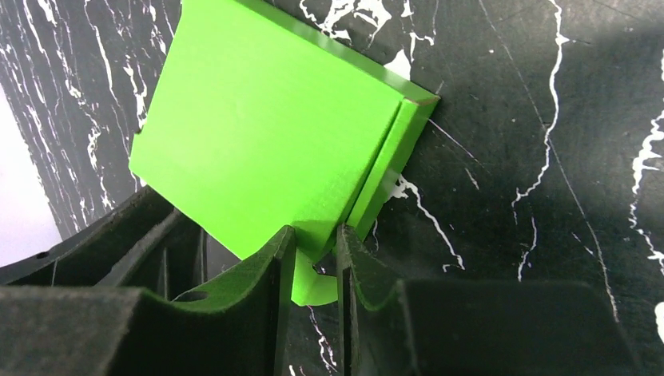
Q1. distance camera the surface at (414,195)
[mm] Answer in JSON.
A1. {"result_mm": 156}

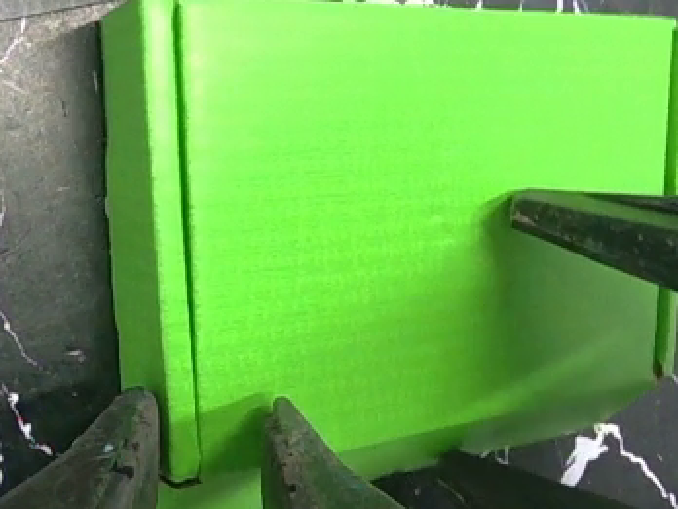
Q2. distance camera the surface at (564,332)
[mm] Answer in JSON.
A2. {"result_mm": 185}

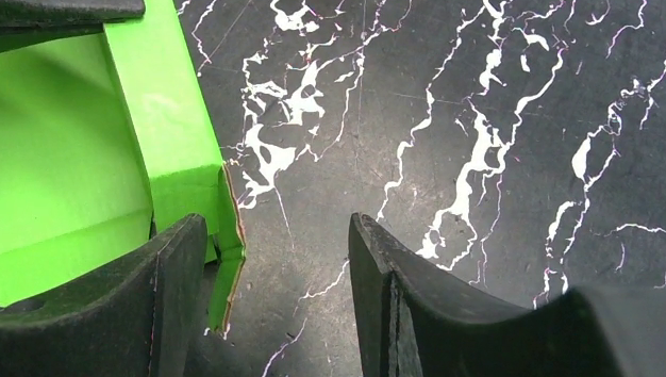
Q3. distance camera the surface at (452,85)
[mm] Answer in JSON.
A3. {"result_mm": 265}

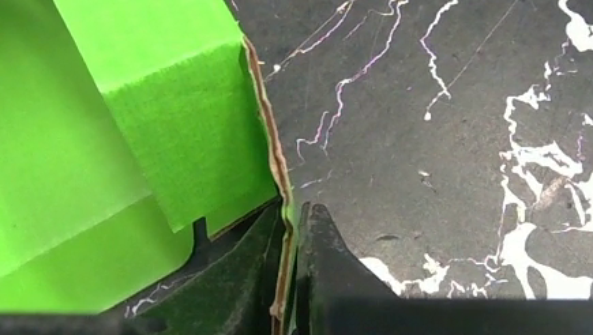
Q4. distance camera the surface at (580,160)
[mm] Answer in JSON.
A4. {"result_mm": 169}

